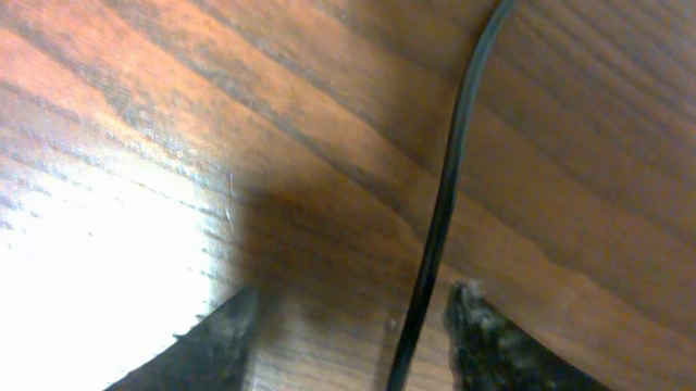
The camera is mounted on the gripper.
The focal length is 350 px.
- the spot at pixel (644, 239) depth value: 12.7 cm
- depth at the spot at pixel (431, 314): 11.2 cm
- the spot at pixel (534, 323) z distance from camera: 12.1 cm
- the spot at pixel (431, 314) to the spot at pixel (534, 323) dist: 3.9 cm
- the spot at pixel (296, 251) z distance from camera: 10.1 cm
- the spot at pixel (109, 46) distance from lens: 8.6 cm
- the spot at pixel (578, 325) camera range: 12.5 cm
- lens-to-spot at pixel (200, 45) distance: 9.0 cm
